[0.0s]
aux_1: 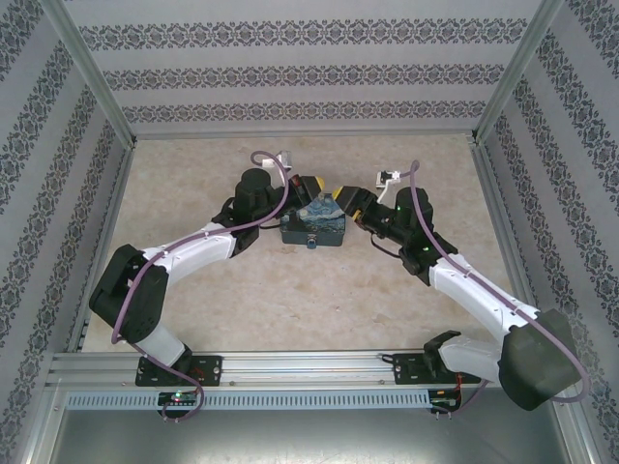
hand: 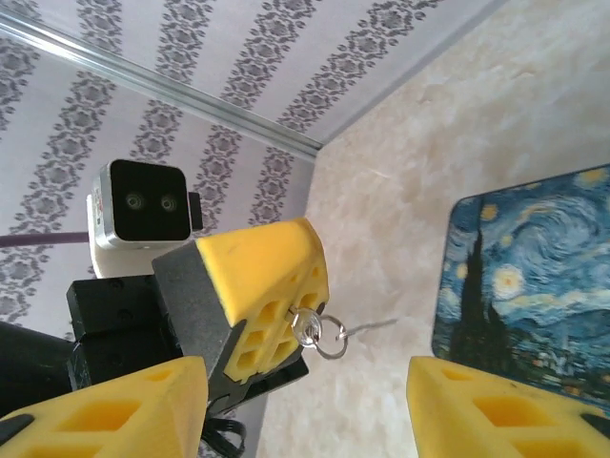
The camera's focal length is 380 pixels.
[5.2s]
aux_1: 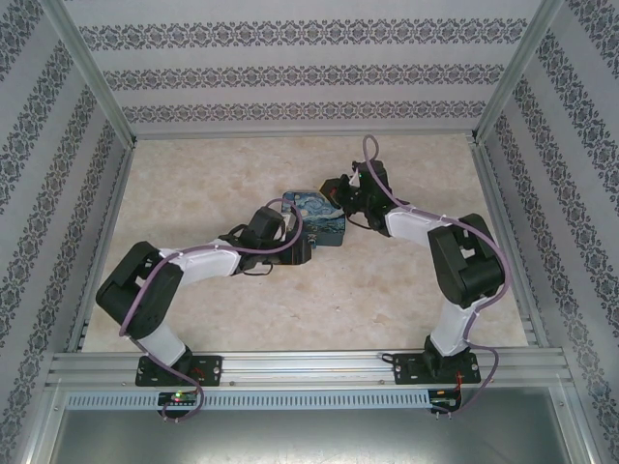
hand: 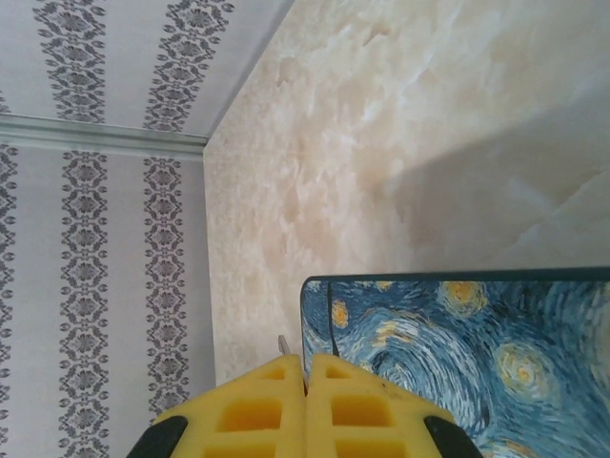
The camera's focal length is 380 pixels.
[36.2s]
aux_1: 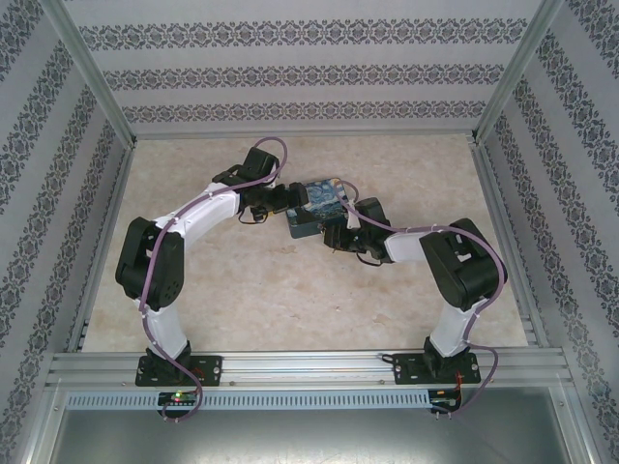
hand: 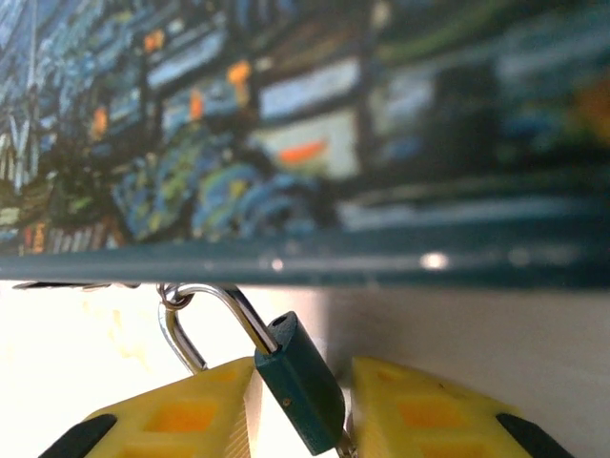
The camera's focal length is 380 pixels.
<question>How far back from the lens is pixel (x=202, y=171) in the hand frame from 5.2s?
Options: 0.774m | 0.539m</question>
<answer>0.774m</answer>
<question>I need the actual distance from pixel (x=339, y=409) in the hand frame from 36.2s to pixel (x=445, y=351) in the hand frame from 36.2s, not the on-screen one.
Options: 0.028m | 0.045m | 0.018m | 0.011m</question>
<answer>0.028m</answer>
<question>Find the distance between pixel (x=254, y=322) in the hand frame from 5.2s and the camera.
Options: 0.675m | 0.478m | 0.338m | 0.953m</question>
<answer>0.478m</answer>
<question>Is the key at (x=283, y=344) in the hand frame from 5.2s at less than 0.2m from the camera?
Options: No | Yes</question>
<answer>No</answer>
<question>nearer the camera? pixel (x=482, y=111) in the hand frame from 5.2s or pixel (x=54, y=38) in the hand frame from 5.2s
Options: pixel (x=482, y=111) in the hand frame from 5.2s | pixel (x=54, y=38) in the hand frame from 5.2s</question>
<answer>pixel (x=482, y=111) in the hand frame from 5.2s</answer>
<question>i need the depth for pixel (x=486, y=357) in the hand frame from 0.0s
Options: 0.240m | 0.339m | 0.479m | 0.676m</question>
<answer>0.240m</answer>
